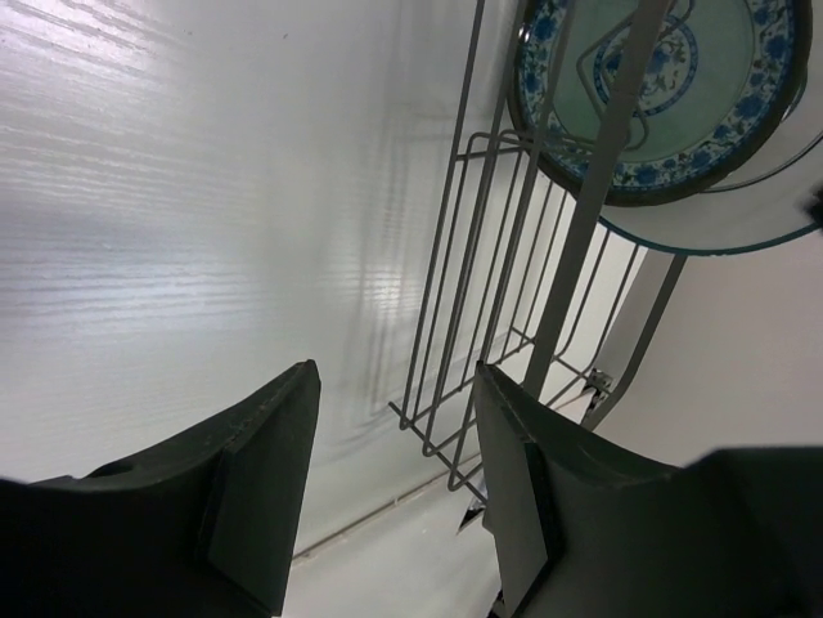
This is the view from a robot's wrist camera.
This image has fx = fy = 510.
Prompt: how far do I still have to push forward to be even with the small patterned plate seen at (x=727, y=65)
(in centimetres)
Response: 19.7 centimetres

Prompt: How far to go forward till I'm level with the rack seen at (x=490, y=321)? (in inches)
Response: 7.1 inches

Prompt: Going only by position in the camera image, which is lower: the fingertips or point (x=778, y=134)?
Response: The fingertips

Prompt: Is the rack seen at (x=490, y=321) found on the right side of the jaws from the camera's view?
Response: Yes

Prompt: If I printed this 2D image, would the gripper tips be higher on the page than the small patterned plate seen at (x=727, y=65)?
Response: No

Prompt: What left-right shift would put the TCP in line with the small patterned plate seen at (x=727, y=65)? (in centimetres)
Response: Right 18.0 centimetres

